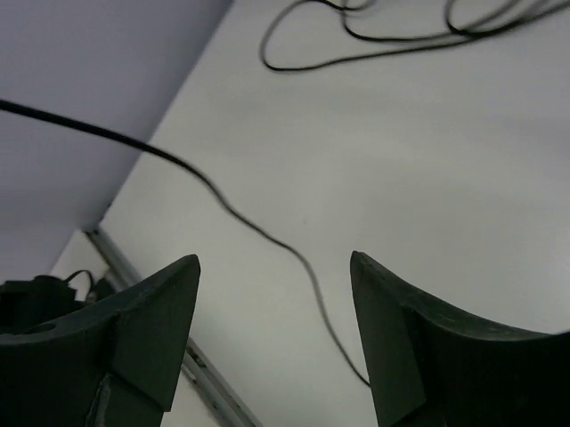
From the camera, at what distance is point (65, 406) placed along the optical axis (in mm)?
63

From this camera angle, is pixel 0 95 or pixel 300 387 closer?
pixel 300 387

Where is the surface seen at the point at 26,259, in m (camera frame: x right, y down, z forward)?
(-0.493, 0.082, 0.658)

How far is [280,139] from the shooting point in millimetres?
456

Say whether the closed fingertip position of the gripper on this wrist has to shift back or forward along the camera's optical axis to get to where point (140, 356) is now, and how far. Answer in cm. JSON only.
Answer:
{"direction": "back", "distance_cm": 5.9}

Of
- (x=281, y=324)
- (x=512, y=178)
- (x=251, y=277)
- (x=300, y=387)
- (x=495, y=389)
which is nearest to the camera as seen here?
(x=495, y=389)

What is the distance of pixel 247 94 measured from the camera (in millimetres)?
538

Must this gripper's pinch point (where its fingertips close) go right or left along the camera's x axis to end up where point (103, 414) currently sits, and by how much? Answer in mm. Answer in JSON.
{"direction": "left", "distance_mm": 33}

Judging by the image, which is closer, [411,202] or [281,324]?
[411,202]

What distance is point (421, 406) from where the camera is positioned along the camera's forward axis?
0.240 feet

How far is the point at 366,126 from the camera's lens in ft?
1.258

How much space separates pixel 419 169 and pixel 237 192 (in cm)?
23.4

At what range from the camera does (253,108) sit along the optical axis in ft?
1.691

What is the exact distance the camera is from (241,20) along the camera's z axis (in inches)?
24.97

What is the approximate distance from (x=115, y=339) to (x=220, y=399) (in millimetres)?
328

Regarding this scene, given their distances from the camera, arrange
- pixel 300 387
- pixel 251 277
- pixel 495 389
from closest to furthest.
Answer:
pixel 495 389 < pixel 300 387 < pixel 251 277

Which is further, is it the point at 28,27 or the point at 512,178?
the point at 28,27

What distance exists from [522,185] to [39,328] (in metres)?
0.314

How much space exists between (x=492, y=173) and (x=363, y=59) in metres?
0.219

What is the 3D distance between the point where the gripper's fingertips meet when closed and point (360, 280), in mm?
37

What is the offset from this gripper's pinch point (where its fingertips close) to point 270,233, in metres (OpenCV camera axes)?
(-0.014, 0.001, 0.258)

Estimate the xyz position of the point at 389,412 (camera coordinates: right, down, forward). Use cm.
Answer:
(2.8, 5.4, 9.6)

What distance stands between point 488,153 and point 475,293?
120 mm

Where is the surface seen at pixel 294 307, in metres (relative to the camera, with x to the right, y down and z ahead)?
(0.008, 0.091, 0.352)

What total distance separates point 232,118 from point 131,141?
284 millimetres

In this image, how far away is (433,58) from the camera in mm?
367

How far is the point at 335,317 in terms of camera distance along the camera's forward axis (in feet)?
1.062
